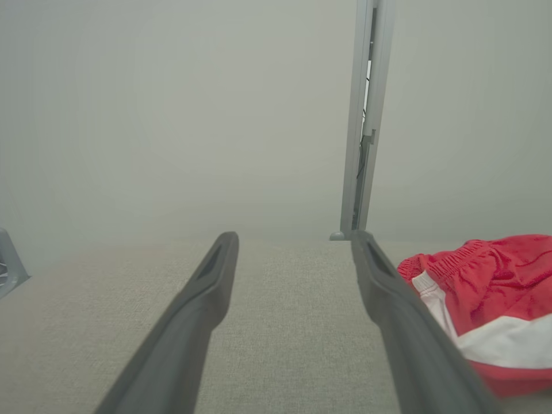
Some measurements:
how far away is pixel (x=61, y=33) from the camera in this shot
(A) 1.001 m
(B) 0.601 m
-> (B) 0.601 m
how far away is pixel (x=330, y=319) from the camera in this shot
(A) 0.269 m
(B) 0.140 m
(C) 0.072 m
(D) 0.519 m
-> (A) 0.269 m
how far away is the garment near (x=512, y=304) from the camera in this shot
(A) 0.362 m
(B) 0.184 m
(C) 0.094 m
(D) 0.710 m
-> (B) 0.184 m
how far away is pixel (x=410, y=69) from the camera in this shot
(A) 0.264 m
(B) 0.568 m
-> (B) 0.568 m
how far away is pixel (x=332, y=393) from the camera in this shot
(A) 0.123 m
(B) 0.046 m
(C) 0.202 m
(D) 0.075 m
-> (C) 0.202 m
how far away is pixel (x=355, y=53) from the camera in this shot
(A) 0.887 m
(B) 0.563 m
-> (B) 0.563 m
